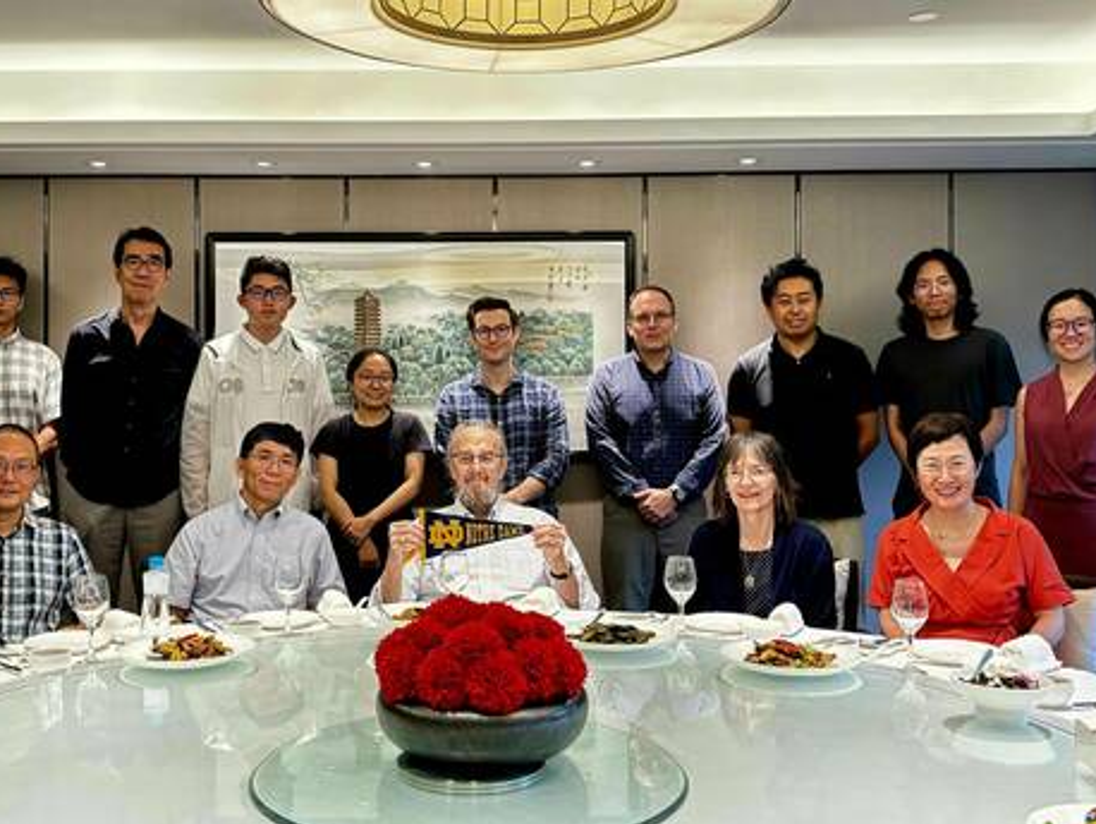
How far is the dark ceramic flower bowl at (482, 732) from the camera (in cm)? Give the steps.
Edge pixels: (378, 724), (588, 718)
Actual size: about 29.9 cm
Apparent size = sqrt((588 - 378)^2 + (724 - 718)^2) = 210 px
Focal length: about 1120 px
Depth = focal length * actual size / apparent size = 1120 * 29.9 / 210 = 159.5 cm
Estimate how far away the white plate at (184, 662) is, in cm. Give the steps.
Edge pixels: (123, 647), (251, 647)
Actual size: about 27.0 cm
Apparent size = 251 - 123 = 128 px
Depth = focal length * actual size / apparent size = 1120 * 27.0 / 128 = 236.2 cm
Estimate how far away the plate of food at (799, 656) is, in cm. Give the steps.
Edge pixels: (726, 656), (856, 660)
Actual size: about 26.4 cm
Apparent size = sqrt((856 - 726)^2 + (660 - 656)^2) = 130 px
Depth = focal length * actual size / apparent size = 1120 * 26.4 / 130 = 227.4 cm
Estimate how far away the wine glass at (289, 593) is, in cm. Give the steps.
Edge pixels: (283, 566), (292, 628)
Actual size: about 15.0 cm
Apparent size = sqrt((292 - 283)^2 + (628 - 566)^2) = 63 px
Depth = focal length * actual size / apparent size = 1120 * 15.0 / 63 = 266.7 cm
